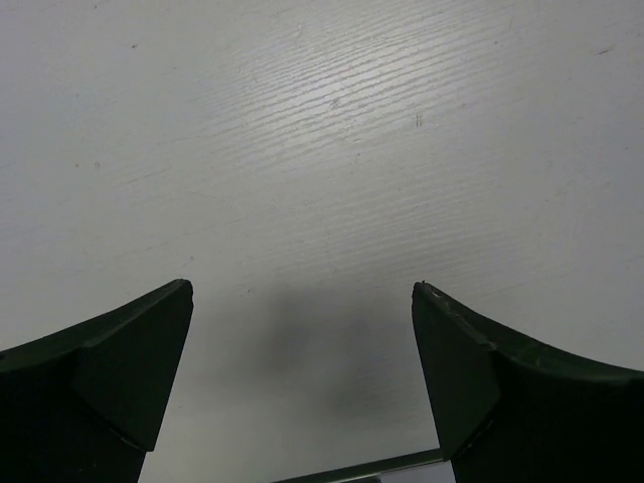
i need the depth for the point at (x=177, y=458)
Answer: Depth: 0.274 m.
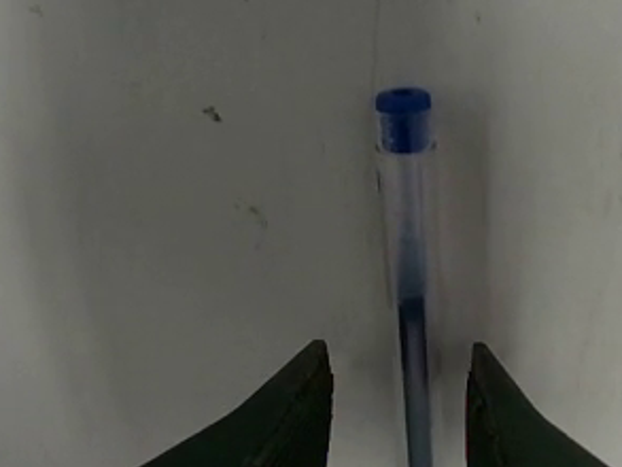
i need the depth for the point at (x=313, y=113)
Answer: Depth: 0.132 m.
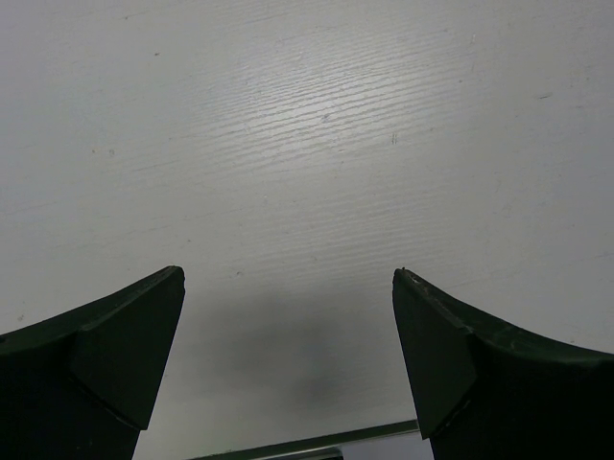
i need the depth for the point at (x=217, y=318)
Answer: Depth: 0.274 m.
